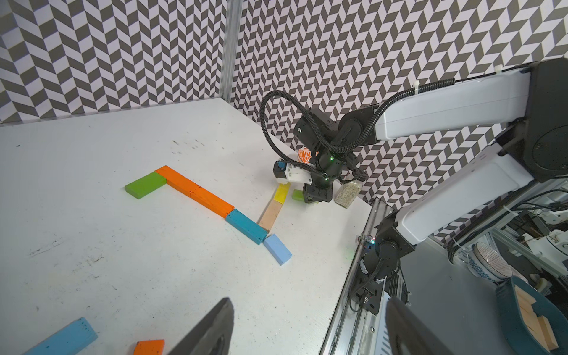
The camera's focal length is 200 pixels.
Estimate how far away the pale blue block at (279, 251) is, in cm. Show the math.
True size ≈ 6.0 cm
Endpoints: (268, 237), (287, 260)
Size in pixels = √((287 − 268)² + (260 − 237)²) = 30 px
Depth = focal length × true size ÷ size in pixels = 200 × 6.0 ÷ 30 = 40.0 cm
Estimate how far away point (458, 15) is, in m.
0.46
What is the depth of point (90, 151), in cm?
40.9
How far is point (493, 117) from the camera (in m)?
0.25
